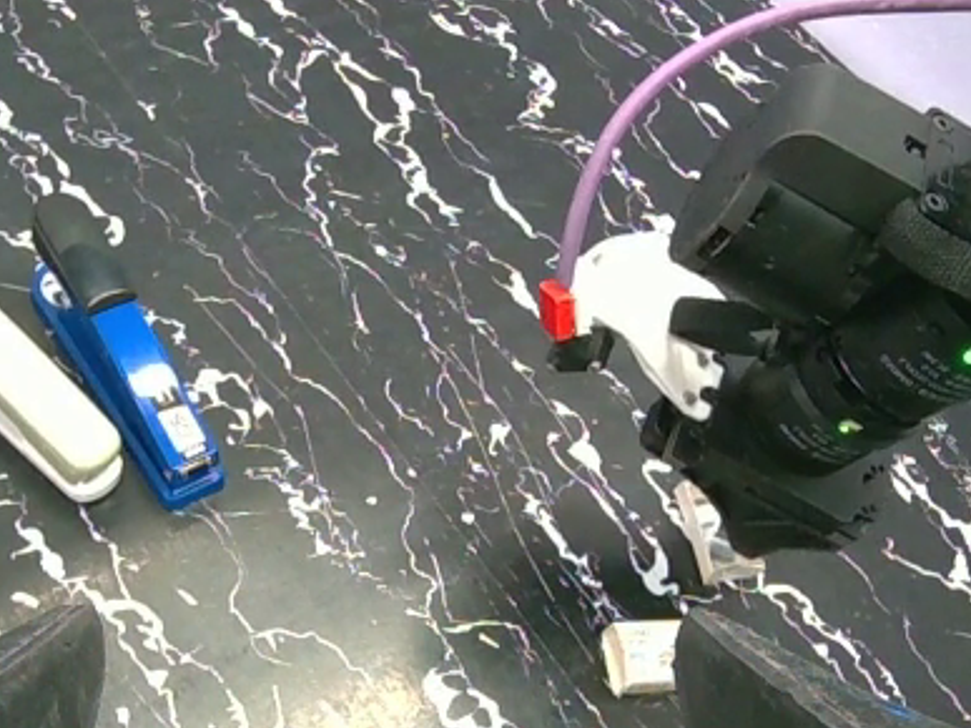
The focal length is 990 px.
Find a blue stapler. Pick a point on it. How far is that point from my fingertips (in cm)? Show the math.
Where the fingertips would meet: pixel (388, 633), depth ≈ 14.9 cm
Blue stapler: pixel (81, 292), depth ≈ 44.5 cm
Forward = object depth - fingertip depth = 44.5 - 14.9 = 29.6 cm
Right of the fingertips ≈ -14.3 cm
Down from the fingertips ≈ -11.8 cm
Distance = √(forward² + right² + down²) = √(29.6² + (-14.3)² + (-11.8)²) = 34.9 cm
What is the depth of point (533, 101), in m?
0.651
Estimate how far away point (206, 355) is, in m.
0.506
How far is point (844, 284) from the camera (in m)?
0.306
